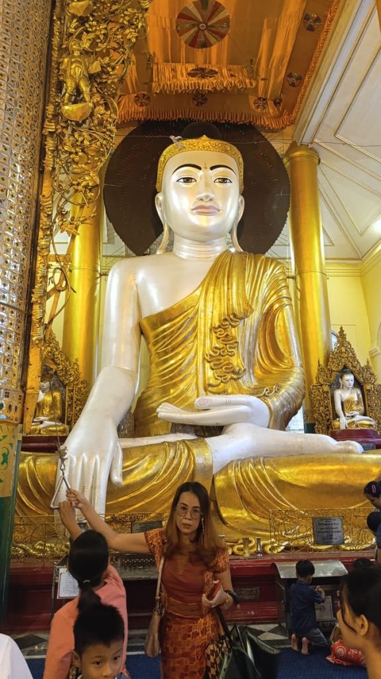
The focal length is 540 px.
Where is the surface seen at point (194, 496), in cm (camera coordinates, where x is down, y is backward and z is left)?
(42, -143, -1)

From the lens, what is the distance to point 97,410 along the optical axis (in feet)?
10.9

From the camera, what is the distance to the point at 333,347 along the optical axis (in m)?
6.37

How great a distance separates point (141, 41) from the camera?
5.71 m

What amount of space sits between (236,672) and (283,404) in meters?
2.71

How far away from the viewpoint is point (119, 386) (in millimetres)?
3670

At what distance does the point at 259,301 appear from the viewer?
4441 mm

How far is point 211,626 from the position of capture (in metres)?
1.34

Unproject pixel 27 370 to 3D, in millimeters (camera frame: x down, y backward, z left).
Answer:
(123, -2115, 638)

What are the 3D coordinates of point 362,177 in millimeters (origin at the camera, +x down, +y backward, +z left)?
(-2137, -7113, -2260)

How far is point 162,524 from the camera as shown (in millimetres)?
2562

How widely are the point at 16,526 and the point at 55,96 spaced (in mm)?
2039

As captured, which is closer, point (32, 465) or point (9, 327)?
point (9, 327)

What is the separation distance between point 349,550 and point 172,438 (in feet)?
4.17

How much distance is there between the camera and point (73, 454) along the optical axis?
9.56 feet

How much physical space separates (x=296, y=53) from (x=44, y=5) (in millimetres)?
4207

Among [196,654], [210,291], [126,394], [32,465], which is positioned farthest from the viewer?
[210,291]

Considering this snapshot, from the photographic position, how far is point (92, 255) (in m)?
6.32

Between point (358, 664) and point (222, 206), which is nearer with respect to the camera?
point (358, 664)

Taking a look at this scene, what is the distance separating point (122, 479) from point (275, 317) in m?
2.03

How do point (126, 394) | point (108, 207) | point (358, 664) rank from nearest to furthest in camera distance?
point (358, 664), point (126, 394), point (108, 207)

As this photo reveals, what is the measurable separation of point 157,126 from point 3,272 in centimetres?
457

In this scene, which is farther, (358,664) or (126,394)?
(126,394)
